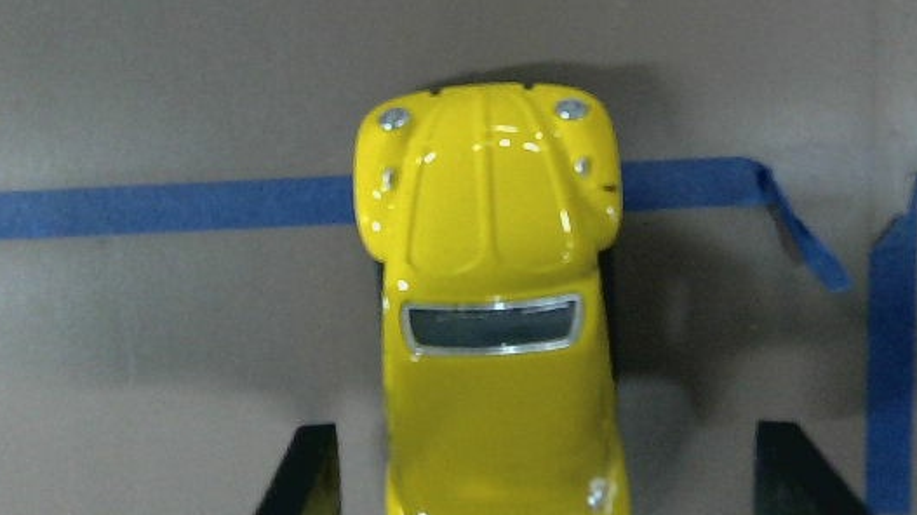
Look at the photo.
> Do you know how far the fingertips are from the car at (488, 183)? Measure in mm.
58mm
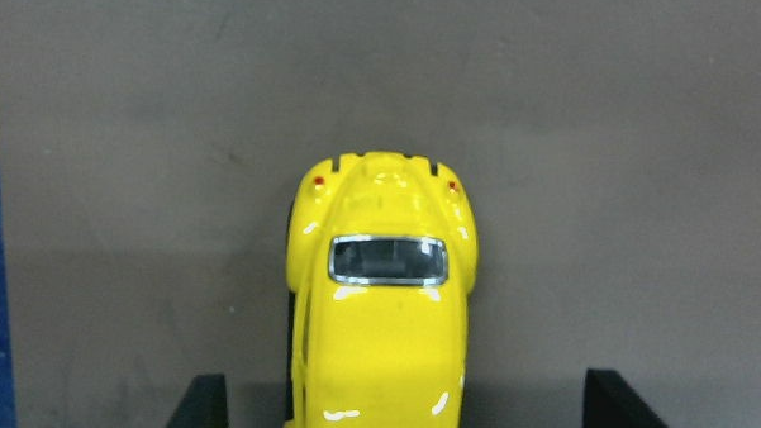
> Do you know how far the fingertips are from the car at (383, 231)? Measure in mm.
55mm
